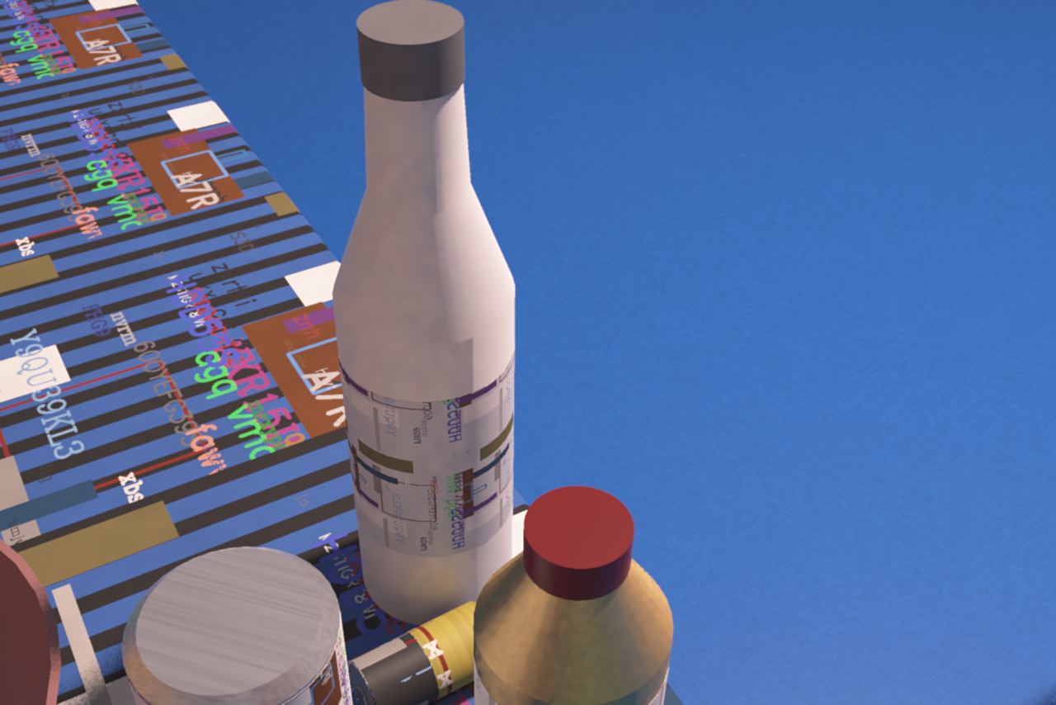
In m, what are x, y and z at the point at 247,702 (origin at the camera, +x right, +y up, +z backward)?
(-0.065, -0.081, -0.278)

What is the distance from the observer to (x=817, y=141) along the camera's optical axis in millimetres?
2264

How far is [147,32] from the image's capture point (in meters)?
0.862

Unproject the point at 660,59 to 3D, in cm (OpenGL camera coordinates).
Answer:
(28.0, 62.0, -252.7)

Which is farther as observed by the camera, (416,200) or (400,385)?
(400,385)

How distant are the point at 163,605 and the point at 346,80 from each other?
223.8cm

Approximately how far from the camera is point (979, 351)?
1782 mm

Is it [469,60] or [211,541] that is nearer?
[211,541]

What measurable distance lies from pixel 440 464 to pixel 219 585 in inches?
4.51

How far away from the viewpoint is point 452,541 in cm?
42.9

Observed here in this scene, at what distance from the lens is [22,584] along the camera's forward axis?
40.5cm

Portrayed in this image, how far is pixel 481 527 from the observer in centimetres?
43.3

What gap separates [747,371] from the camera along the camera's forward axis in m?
1.737

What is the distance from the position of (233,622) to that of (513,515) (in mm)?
220

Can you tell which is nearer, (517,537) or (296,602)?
(296,602)

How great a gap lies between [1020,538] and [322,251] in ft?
3.773

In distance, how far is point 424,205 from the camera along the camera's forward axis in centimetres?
35.5
